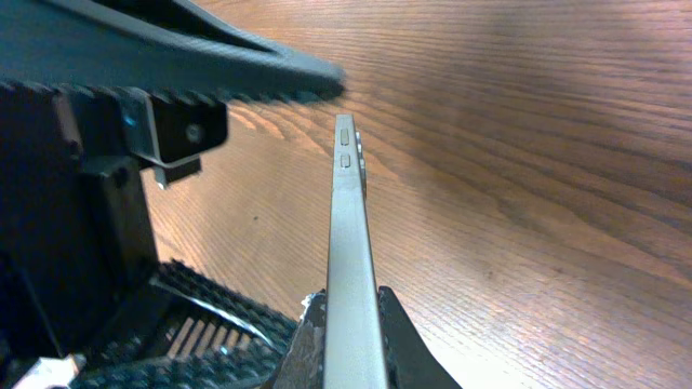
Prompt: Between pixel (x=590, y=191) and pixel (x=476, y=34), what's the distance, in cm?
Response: approximately 15.5 centimetres

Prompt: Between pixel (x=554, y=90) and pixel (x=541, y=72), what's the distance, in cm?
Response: approximately 1.7 centimetres

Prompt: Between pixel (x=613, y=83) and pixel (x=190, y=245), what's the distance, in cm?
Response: approximately 44.0 centimetres

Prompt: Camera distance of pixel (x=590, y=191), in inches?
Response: approximately 7.9 inches

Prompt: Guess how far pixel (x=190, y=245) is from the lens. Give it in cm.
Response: approximately 43.6 centimetres

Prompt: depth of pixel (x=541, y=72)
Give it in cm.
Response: approximately 24.1 centimetres

